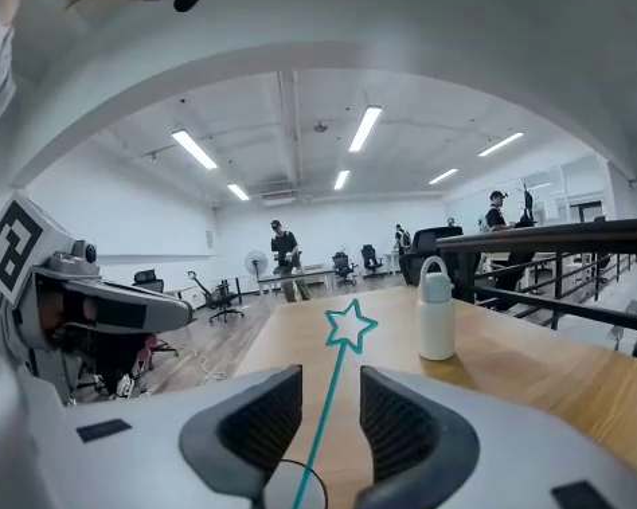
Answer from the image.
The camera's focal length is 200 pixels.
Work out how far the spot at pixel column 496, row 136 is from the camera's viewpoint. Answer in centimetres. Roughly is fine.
348 cm.

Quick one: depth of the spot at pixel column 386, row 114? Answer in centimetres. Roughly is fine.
Roughly 321 cm.

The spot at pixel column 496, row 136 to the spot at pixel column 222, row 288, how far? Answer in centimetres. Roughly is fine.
About 724 cm, straight-line.

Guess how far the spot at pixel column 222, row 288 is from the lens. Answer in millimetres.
4076 mm, roughly.

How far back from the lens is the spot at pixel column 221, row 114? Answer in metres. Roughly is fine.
2.67 m.

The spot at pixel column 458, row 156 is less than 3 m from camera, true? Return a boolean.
false

